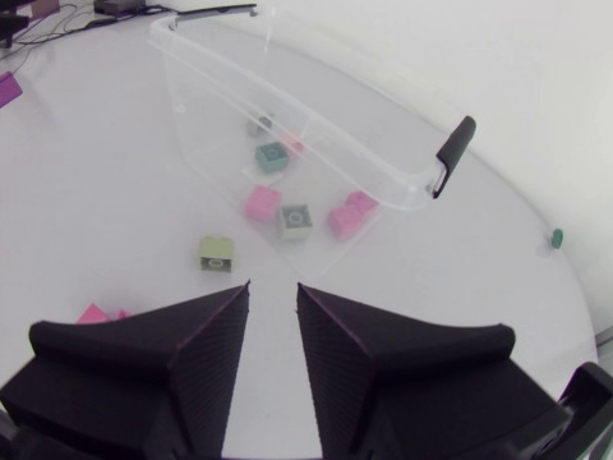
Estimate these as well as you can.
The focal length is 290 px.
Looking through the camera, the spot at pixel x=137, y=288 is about 237 millimetres away.
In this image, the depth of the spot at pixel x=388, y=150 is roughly 309 millimetres.
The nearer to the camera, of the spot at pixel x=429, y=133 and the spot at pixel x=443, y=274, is the spot at pixel x=429, y=133.
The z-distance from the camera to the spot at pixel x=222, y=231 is 295 millimetres.
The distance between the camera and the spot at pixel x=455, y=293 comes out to 328 millimetres.
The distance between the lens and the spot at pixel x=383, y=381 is 44 millimetres.
